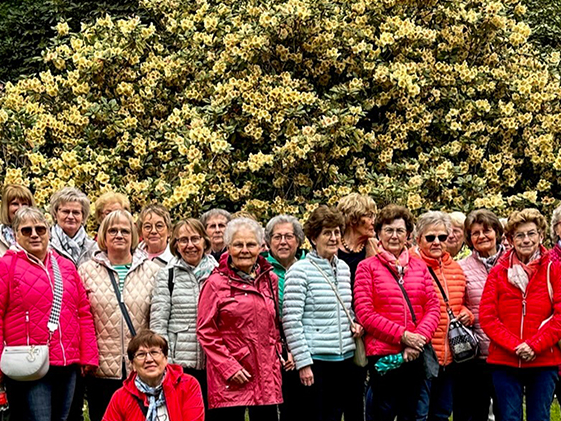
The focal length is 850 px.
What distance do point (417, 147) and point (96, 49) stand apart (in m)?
3.86

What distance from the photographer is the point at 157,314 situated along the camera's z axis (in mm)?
5512

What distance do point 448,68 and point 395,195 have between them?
2040 millimetres

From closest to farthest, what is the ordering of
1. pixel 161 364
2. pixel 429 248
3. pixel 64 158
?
pixel 161 364 → pixel 429 248 → pixel 64 158

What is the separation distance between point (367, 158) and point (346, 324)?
446 centimetres

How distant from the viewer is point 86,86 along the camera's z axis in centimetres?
970

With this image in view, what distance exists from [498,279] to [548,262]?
1.10 ft

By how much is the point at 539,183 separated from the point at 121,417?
21.7 ft

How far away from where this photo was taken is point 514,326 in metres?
5.64

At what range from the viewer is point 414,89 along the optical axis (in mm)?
9673

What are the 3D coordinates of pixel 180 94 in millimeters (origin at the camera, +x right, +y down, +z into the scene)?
(-1140, -1311, 9754)

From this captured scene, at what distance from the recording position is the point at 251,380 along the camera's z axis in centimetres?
515

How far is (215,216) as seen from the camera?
19.9ft

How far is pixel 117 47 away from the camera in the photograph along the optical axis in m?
9.85

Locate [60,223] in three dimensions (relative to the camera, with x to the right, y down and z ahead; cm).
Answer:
(-151, 9, 578)

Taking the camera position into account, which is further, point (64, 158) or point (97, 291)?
point (64, 158)

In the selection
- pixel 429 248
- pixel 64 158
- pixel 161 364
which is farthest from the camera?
pixel 64 158

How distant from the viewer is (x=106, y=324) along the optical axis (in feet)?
18.1

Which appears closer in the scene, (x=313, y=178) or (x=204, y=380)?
(x=204, y=380)

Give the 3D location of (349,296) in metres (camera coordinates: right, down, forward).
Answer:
(0.46, 0.58, 5.74)

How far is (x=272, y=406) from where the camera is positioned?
530 cm

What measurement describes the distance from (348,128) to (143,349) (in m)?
4.89

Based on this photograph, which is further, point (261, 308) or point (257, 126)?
point (257, 126)
